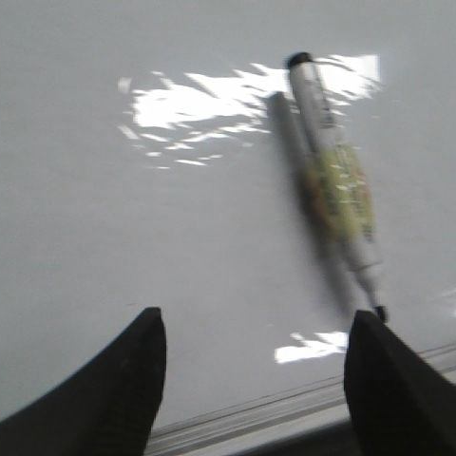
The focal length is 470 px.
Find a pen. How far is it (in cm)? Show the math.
Position in the image: (336, 171)
Endpoints: (296, 53), (385, 320)
Size in the image = sqrt((385 - 296)**2 + (320 - 53)**2) = 281 px
Real size ~ 13.1 cm
Depth = focal length * real size / size in the image = 470 * 13.1 / 281 = 21.9 cm
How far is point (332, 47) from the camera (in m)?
0.253
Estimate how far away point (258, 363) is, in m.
0.209
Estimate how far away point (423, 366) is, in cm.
8.8
